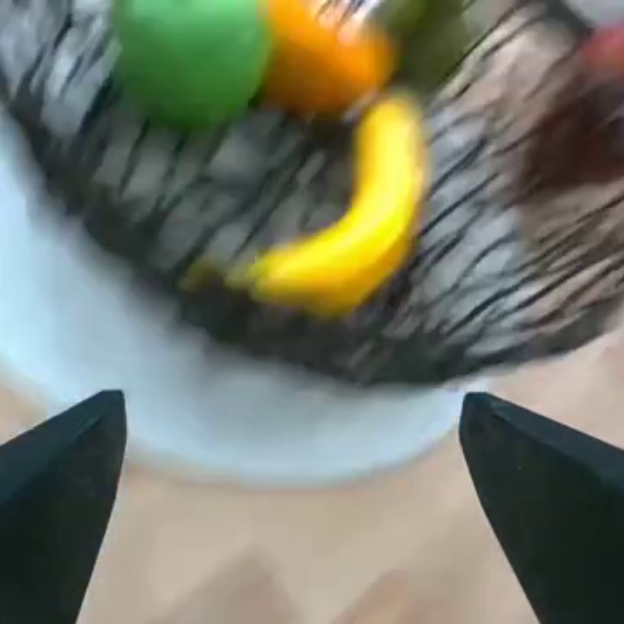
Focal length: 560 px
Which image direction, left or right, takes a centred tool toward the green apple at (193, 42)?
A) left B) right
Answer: A)
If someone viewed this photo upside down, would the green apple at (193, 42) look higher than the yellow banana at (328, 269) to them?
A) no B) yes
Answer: A)
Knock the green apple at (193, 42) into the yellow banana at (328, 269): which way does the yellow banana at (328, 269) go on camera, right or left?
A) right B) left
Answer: A)
